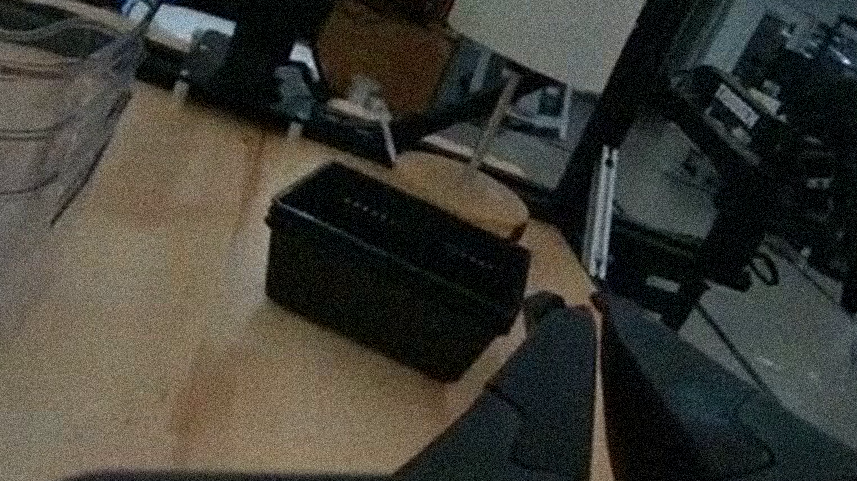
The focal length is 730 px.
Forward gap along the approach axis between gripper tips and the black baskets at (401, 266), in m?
Approx. 0.290 meters
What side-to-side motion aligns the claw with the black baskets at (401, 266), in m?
Left: 0.090 meters
